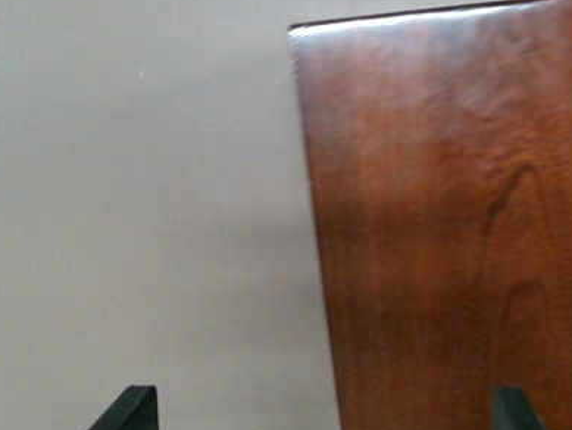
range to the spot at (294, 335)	0.673 m
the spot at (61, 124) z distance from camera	0.661 m
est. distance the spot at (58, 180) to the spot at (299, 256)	0.285 m
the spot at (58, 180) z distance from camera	0.677 m
